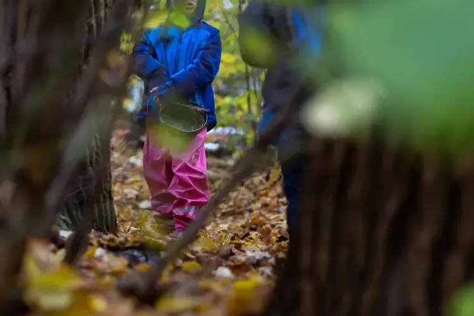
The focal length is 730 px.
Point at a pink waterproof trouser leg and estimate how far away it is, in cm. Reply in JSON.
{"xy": [176, 180], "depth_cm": 303.3}
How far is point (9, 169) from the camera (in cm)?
139.4
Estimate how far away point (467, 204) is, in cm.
133.6
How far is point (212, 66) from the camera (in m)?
2.885
